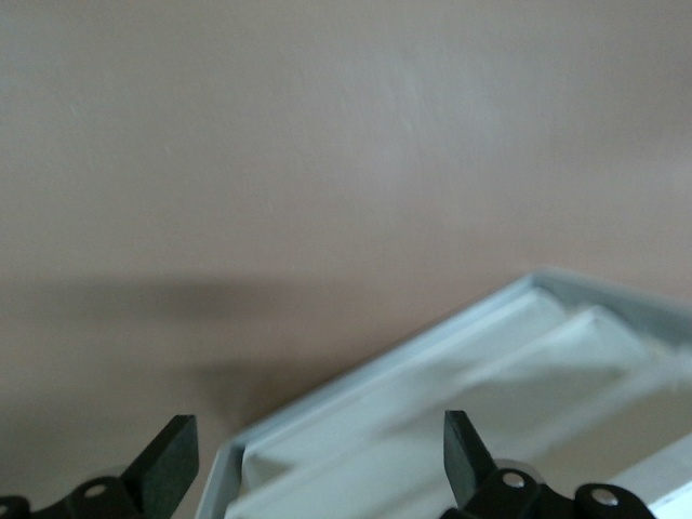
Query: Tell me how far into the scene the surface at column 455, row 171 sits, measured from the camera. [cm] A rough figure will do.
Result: 31 cm
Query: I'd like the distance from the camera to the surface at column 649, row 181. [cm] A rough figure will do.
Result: 33 cm
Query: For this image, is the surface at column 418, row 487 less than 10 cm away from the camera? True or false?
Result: False
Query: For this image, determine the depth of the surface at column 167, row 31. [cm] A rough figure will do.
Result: 27 cm
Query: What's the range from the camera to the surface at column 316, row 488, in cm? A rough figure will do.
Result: 24 cm
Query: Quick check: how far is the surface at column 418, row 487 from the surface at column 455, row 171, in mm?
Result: 211 mm
